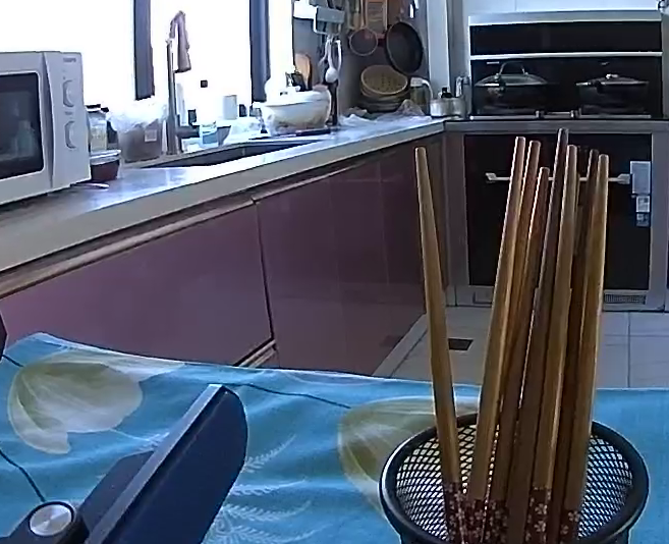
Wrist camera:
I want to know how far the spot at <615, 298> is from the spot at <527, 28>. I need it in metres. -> approx 1.26m
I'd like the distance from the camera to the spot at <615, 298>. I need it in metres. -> Estimated at 2.31m.
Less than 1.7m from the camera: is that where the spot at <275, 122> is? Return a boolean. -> false
